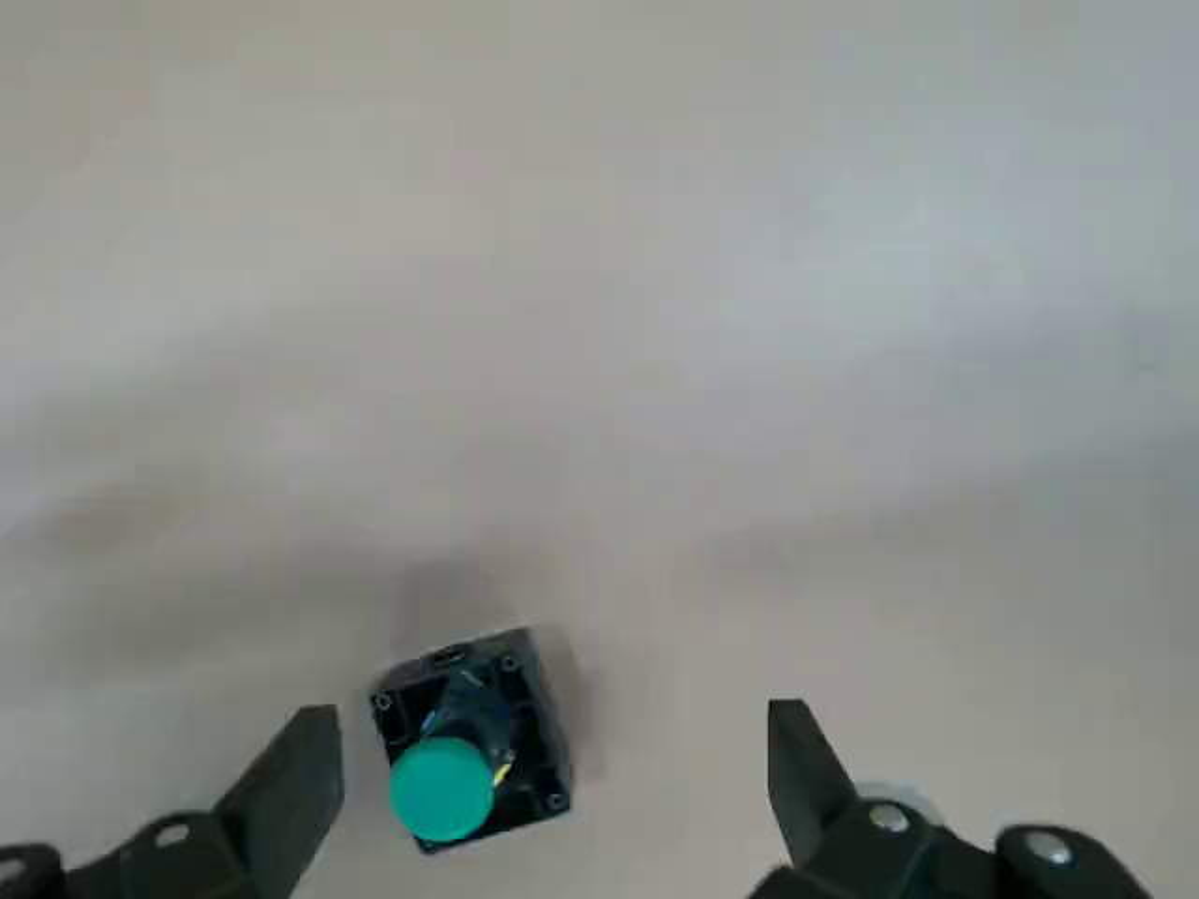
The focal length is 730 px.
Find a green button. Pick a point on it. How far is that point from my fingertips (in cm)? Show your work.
Where the fingertips would meet: pixel (562, 706), depth ≈ 15.6 cm
Green button: pixel (443, 781), depth ≈ 26.7 cm
Forward = object depth − fingertip depth = 26.7 − 15.6 = 11.1 cm
Right of the fingertips ≈ -5.0 cm
Down from the fingertips ≈ 6.7 cm
Total distance = √(forward² + right² + down²) = √(11.1² + (-5.0)² + 6.7²) = 13.9 cm
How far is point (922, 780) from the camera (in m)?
0.342
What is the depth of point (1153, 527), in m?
0.335
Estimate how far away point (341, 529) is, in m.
0.346
